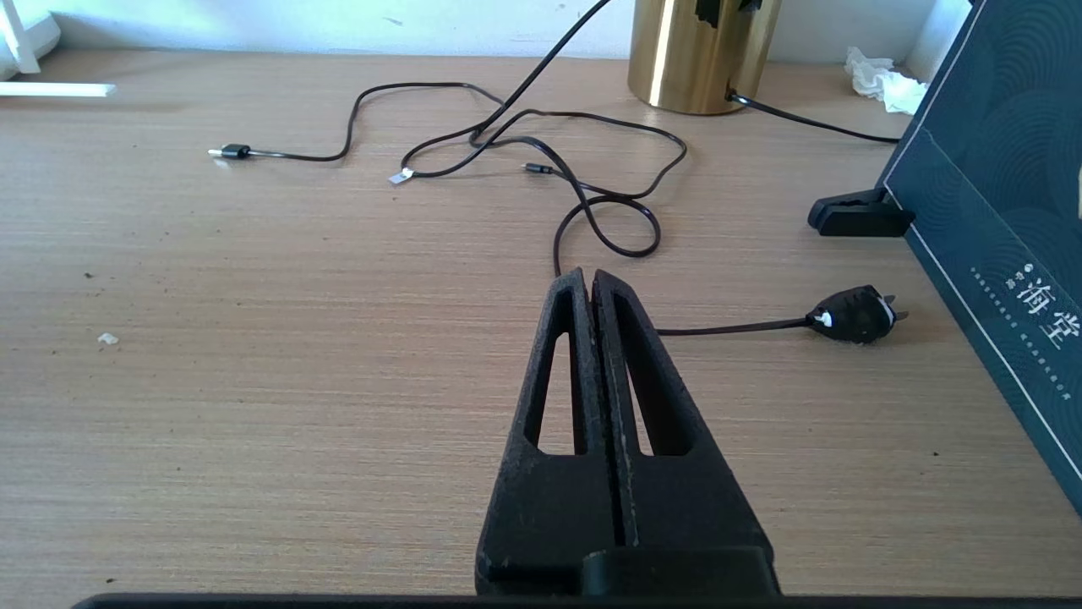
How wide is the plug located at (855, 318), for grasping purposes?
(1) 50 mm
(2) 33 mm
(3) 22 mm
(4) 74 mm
2
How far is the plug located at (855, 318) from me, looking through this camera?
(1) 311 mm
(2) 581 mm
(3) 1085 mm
1
